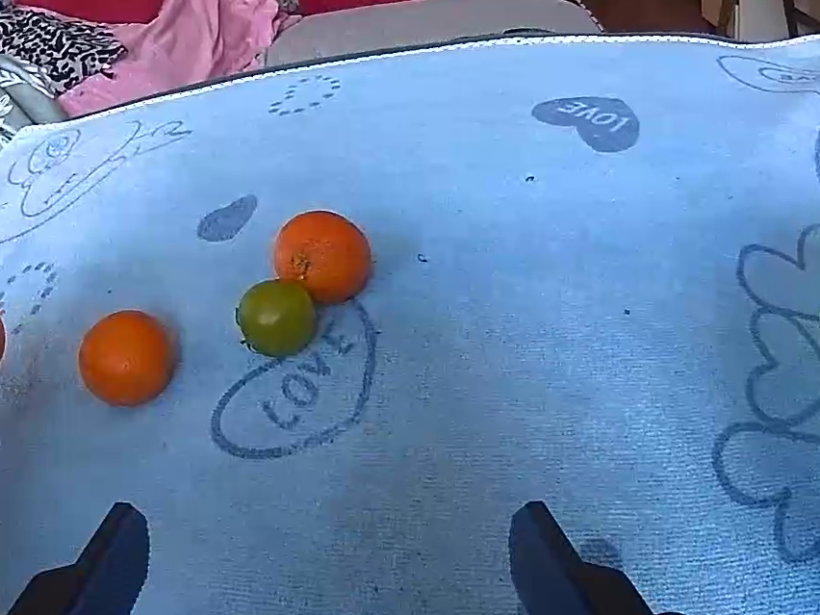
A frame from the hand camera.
The breadth of the green fruit at pixel (273, 317) is about 1in.
In this image, the depth of the orange fruit at pixel (321, 251) is roughly 9in.
